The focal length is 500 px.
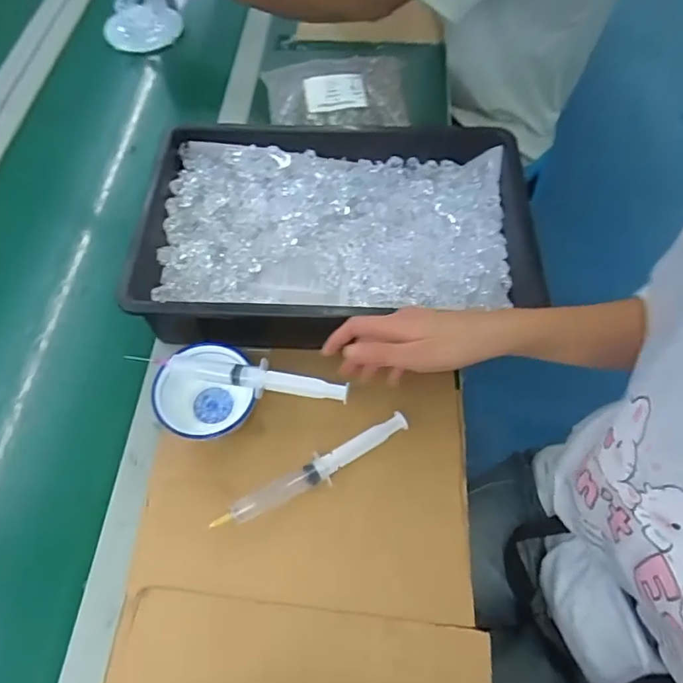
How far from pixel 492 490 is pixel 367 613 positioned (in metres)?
0.23

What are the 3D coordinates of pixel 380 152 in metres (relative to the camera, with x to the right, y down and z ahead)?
(0.044, -0.220, 0.600)

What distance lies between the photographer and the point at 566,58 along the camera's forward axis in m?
0.81

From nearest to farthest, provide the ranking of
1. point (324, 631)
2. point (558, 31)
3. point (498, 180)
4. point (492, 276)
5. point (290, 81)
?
point (324, 631) → point (492, 276) → point (498, 180) → point (290, 81) → point (558, 31)

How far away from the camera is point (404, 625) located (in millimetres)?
422

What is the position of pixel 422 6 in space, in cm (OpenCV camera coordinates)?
(10.7, -45.1, 70.6)

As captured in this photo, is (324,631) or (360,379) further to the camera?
(360,379)

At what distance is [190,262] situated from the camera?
21.58 inches

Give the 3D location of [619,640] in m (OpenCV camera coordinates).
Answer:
(0.233, 0.253, 0.438)

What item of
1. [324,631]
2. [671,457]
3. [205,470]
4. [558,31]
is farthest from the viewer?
[558,31]

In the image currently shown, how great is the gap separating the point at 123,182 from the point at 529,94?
0.65 m

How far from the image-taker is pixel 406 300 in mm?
557

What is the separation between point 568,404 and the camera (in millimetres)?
622

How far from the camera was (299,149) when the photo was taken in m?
0.61

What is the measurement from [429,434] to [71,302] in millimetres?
444

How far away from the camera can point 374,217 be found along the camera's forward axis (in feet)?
1.99

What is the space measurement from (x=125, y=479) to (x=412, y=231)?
1.335ft

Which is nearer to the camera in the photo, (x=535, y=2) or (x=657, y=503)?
(x=657, y=503)

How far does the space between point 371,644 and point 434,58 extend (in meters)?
0.74

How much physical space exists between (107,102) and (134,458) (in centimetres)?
64.5

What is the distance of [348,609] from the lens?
0.42 meters

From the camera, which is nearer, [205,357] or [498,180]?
[205,357]

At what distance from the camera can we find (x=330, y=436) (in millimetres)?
496
